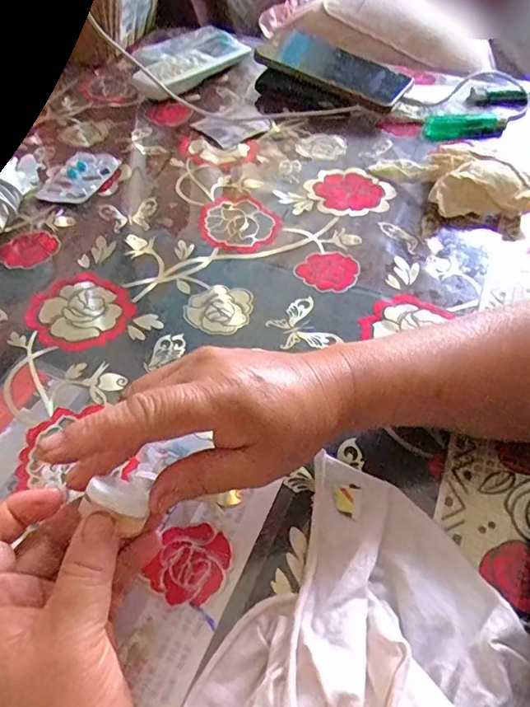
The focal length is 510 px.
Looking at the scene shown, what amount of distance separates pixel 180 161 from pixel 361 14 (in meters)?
0.447

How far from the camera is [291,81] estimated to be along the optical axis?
21.96 inches

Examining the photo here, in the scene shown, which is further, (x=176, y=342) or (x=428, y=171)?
(x=428, y=171)

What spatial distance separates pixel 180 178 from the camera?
0.489m

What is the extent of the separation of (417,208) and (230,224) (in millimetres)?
170

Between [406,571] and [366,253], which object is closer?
[406,571]

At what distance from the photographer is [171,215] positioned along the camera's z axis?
456 millimetres

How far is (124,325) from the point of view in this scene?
0.381 meters

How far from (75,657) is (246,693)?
0.097m

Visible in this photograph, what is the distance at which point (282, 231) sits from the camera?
446 millimetres

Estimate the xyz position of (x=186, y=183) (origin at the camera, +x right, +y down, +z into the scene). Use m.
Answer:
(-0.075, -0.163, 0.485)

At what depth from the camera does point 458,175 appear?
17.98 inches

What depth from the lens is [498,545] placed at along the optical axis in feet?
0.921

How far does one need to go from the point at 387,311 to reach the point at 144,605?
0.842 ft

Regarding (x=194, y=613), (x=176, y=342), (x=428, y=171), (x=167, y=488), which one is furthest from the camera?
(x=428, y=171)

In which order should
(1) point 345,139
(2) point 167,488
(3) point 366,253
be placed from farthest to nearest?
(1) point 345,139 → (3) point 366,253 → (2) point 167,488

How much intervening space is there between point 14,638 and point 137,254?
1.003 ft

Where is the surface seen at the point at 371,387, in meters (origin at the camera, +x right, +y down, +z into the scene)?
(0.055, 0.018, 0.263)

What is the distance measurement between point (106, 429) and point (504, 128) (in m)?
0.534

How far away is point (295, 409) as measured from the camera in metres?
0.239

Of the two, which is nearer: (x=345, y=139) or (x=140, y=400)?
(x=140, y=400)

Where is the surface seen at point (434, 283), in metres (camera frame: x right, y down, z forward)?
(0.137, -0.056, 0.407)

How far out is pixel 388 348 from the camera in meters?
0.277
